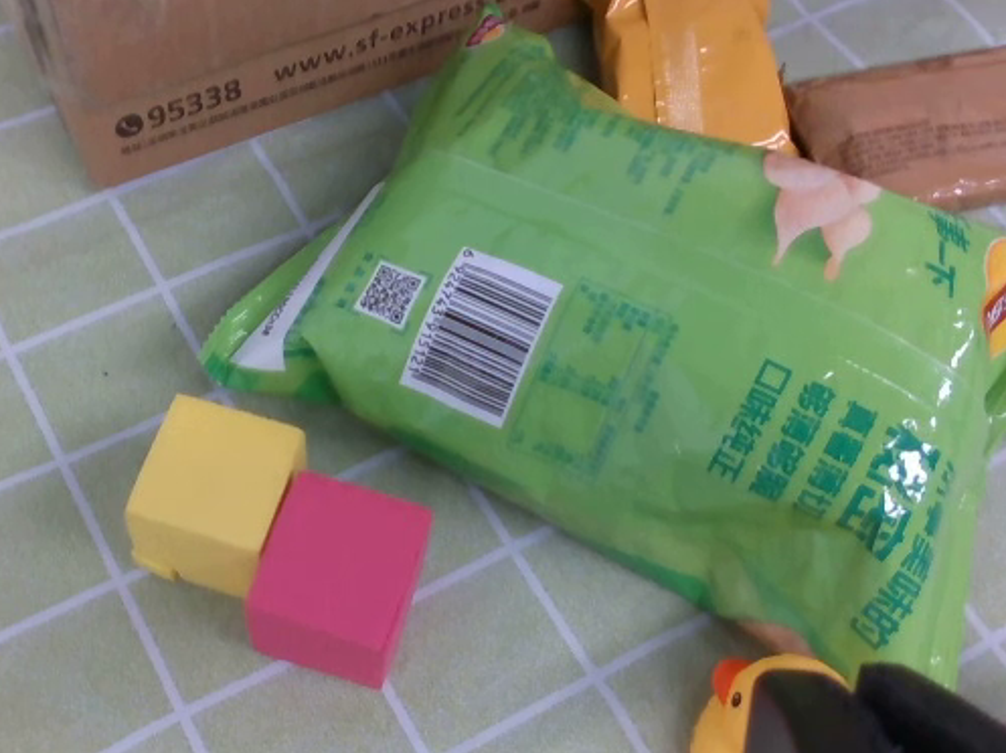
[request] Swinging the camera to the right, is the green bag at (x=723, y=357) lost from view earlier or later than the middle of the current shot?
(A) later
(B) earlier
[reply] (A) later
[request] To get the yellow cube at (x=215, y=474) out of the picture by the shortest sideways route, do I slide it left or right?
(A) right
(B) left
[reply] (B) left
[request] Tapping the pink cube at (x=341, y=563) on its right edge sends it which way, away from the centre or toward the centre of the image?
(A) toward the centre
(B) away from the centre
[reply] (B) away from the centre
